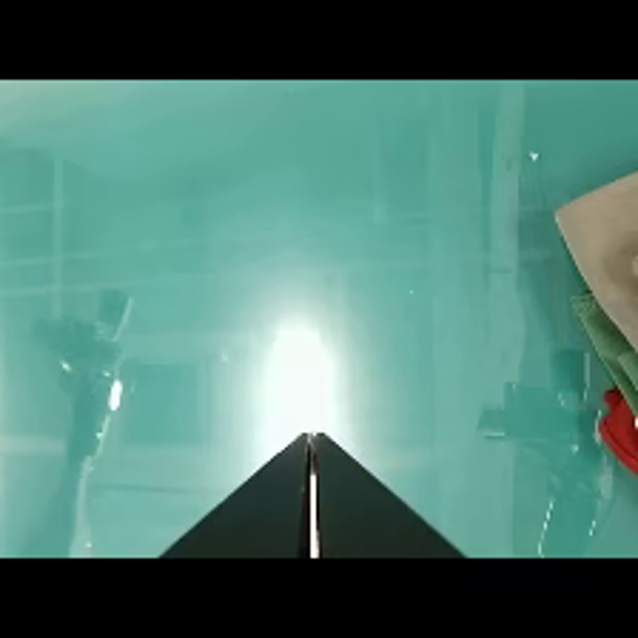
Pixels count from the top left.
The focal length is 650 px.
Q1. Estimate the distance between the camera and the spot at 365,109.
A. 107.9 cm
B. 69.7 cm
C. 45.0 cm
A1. C

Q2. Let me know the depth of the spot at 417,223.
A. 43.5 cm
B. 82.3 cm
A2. A

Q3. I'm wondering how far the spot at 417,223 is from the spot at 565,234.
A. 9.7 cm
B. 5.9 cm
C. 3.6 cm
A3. A

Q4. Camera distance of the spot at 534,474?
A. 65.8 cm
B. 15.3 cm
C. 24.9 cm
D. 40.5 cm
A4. D

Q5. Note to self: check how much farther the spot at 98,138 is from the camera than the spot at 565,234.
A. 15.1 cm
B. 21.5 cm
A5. A

